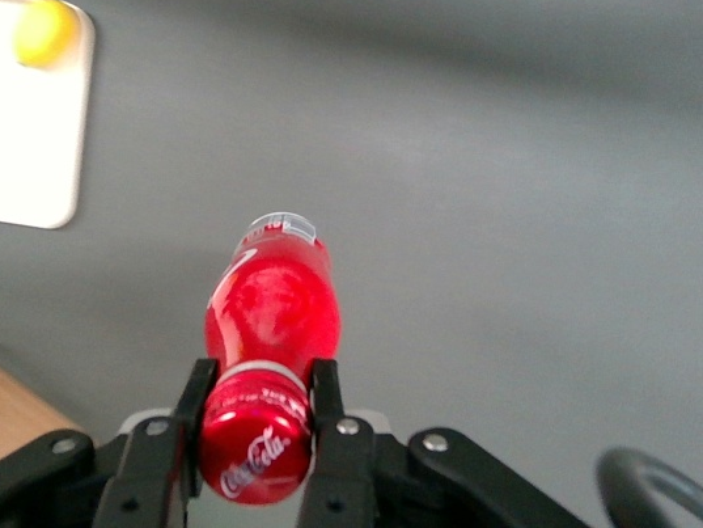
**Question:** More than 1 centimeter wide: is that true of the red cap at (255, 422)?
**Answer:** Yes

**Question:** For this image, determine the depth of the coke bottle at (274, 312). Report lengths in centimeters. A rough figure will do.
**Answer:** 16 centimeters

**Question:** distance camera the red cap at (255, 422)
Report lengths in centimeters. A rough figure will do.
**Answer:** 11 centimeters

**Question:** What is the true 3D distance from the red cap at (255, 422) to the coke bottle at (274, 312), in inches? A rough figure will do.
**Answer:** 2 inches

